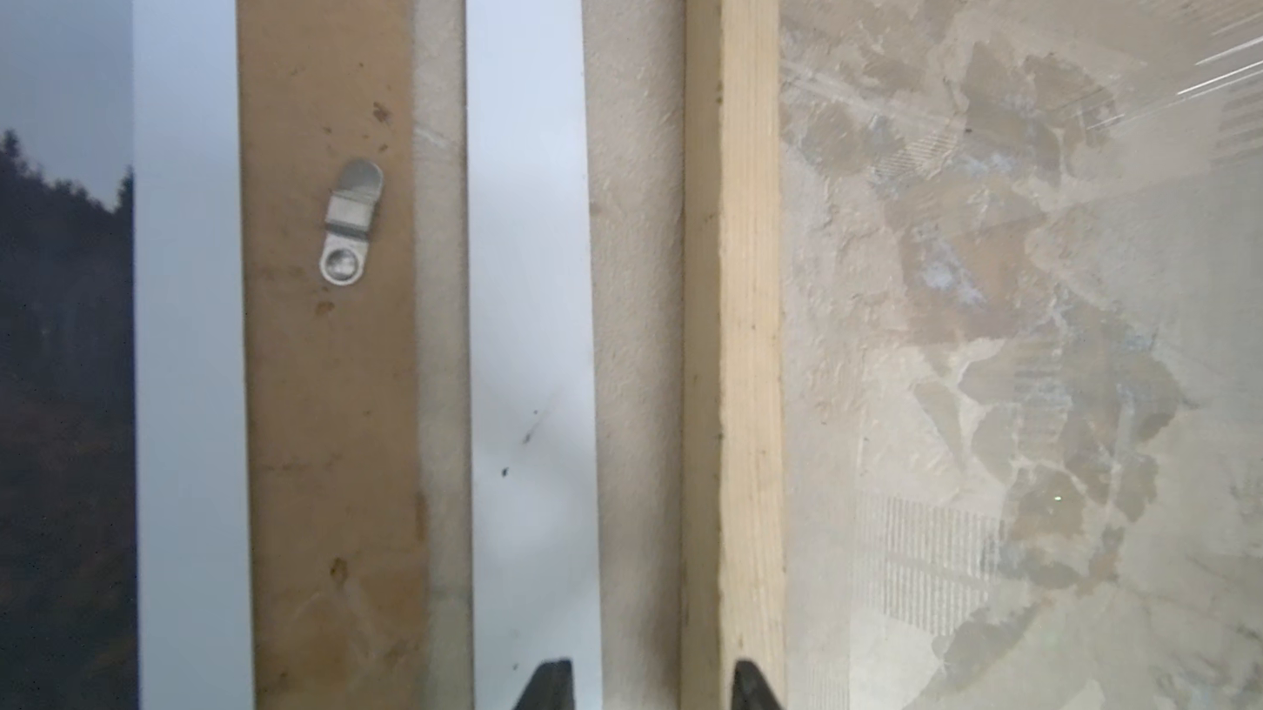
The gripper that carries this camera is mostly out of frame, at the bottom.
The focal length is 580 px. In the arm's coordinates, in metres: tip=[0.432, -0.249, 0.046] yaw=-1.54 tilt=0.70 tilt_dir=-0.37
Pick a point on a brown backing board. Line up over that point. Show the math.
Brown backing board: pixel (340, 565)
Going straight down, the gripper lands at: (603, 652)
Gap right in the image ~ -0.049 m
Gap up in the image ~ 0.019 m
Image right, in the arm's axes = (cos(yaw), sin(yaw)) = (cos(-1.54), sin(-1.54)) = (0.031, -1.000)
Image up, in the arm's axes = (-sin(yaw), cos(yaw)) = (1.000, 0.031)
Move = gap right * image right + gap up * image up = -0.049 * (0.031, -1.000) + 0.019 * (1.000, 0.031) = (0.017, 0.050) m
Target = tip + move = (0.432, -0.249) + (0.017, 0.050) = (0.449, -0.199) m
Length of the move = sqrt(0.017**2 + 0.050**2) = 0.053 m
Lined up before moving (within 0.02 m)? 0.053 >= 0.02, so no
